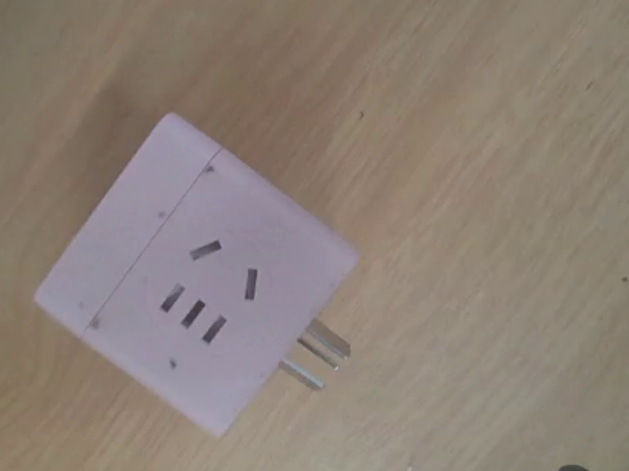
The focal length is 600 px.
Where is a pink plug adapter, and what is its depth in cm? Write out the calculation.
Pixel: (196, 272)
Edges: (99, 205), (292, 346)
Apparent size = sqrt((292 - 99)**2 + (346 - 205)**2) = 239 px
Actual size ~ 5.8 cm
Depth = focal length * actual size / apparent size = 600 * 5.8 / 239 = 14.6 cm
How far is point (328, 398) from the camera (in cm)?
20.8
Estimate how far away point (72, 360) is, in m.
0.208
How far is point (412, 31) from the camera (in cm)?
19.8
